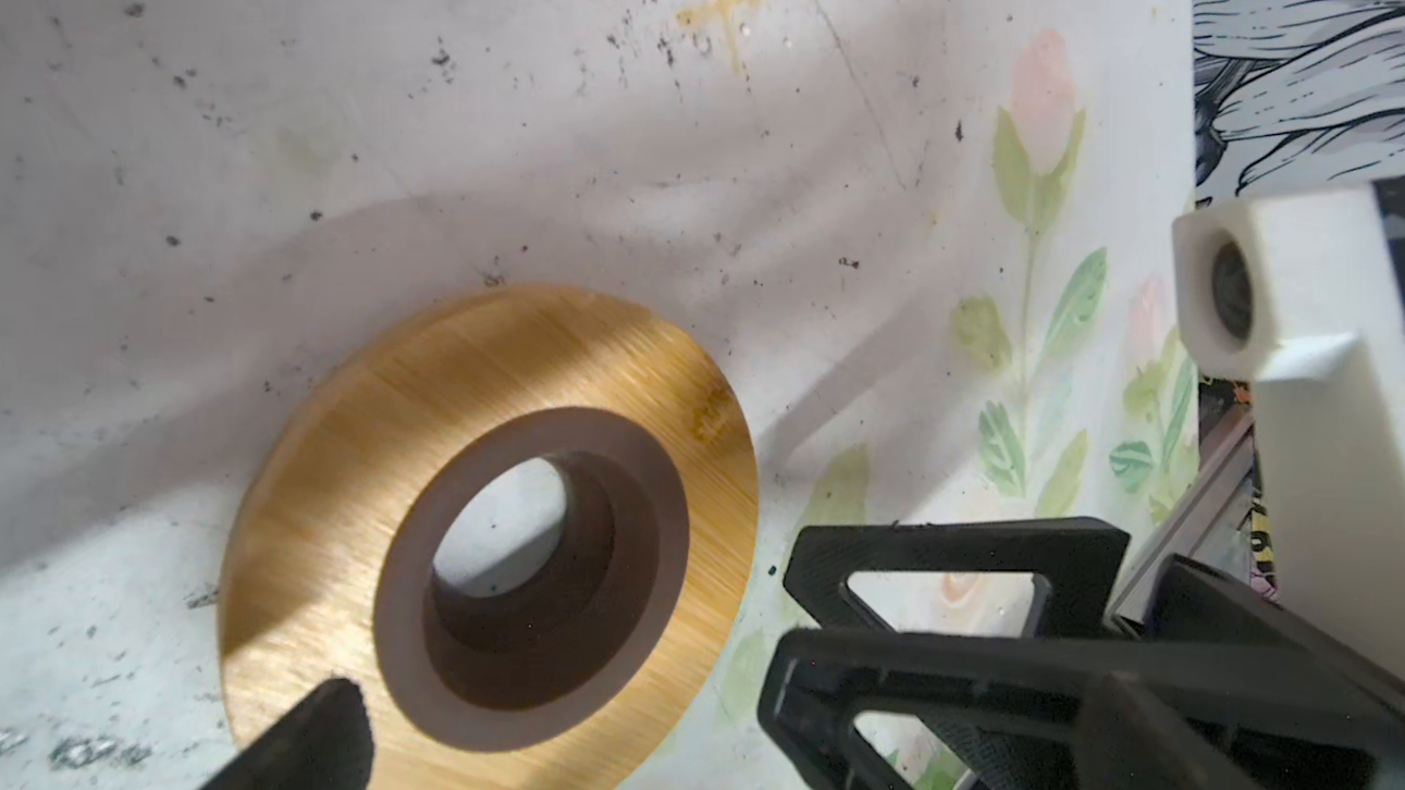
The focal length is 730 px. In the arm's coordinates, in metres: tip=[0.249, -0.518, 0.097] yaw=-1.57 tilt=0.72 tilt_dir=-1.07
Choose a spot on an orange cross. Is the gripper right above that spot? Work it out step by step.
Orange cross: at (724, 4)
Spot straight below the gripper: (495, 519)
Gap right in the image ≈ 0.058 m
Gap up in the image ≈ 0.105 m
Image right, in the arm's axes = (cos(yaw), sin(yaw)) = (cos(-1.57), sin(-1.57)) = (0.001, -1.000)
Image up, in the arm's axes = (-sin(yaw), cos(yaw)) = (1.000, 0.001)
Move = gap right · image right + gap up · image up = 0.058 · (0.001, -1.000) + 0.105 · (1.000, 0.001) = (0.105, -0.058) m
Target = tip + move = (0.249, -0.518) + (0.105, -0.058) = (0.354, -0.576) m
Length of the move = √(0.105² + (-0.058)²) = 0.120 m
Lined up (within 0.02 m)? 0.120 ≥ 0.02, so no
